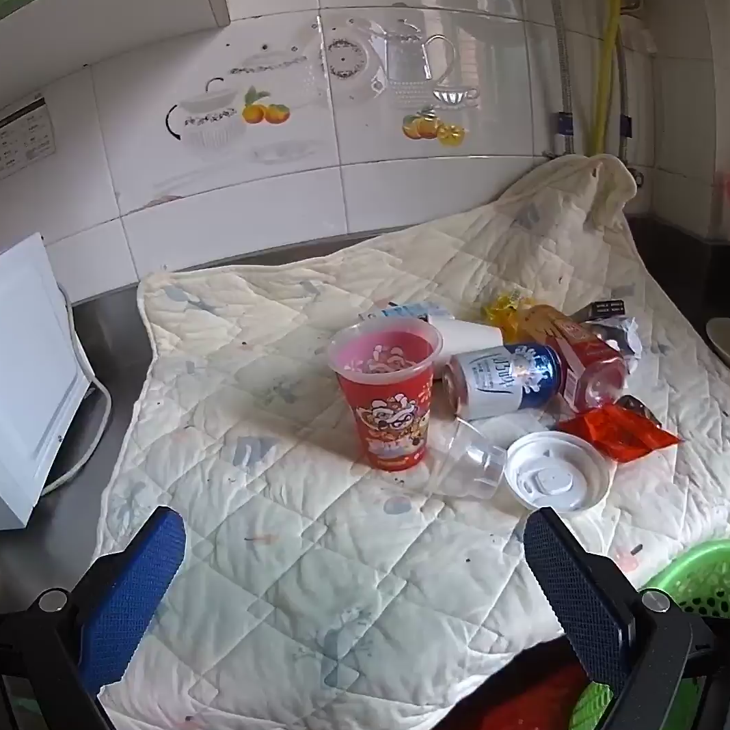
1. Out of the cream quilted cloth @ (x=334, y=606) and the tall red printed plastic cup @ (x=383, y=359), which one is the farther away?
My answer is the tall red printed plastic cup.
